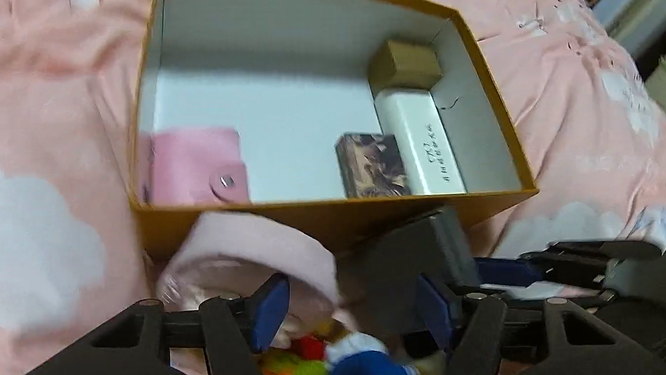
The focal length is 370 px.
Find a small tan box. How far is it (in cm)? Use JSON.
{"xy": [400, 64], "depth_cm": 36.1}
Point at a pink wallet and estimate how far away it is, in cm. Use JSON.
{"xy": [197, 164], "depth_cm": 26.6}
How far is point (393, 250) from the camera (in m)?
0.242
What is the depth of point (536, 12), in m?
0.728
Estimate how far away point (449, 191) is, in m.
0.352
